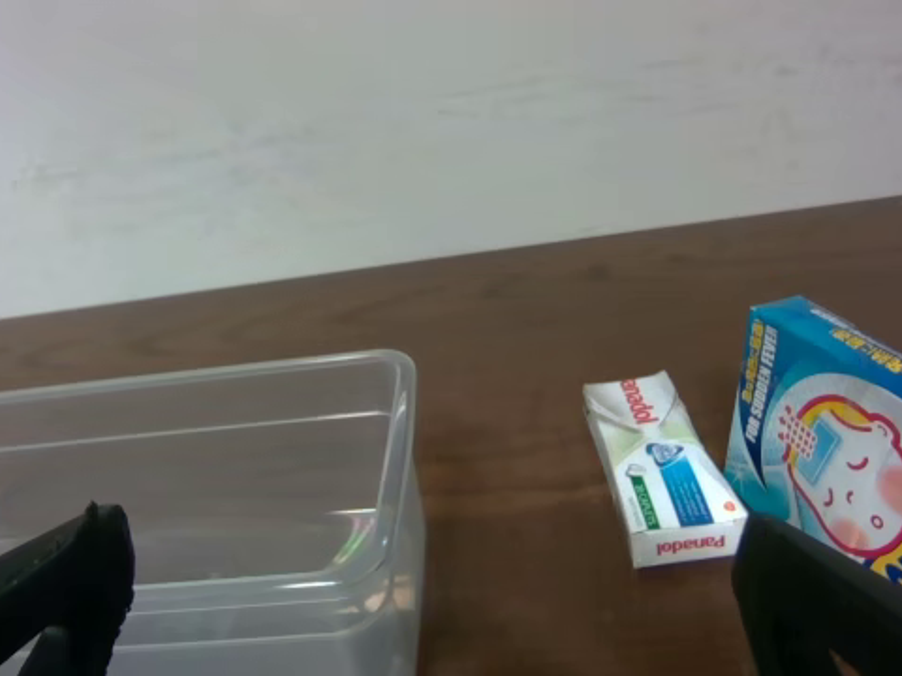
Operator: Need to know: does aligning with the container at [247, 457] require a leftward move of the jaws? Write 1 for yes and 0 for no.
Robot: 1
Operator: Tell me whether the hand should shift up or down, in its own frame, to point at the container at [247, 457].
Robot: down
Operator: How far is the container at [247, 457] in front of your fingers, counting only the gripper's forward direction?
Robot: 8 in
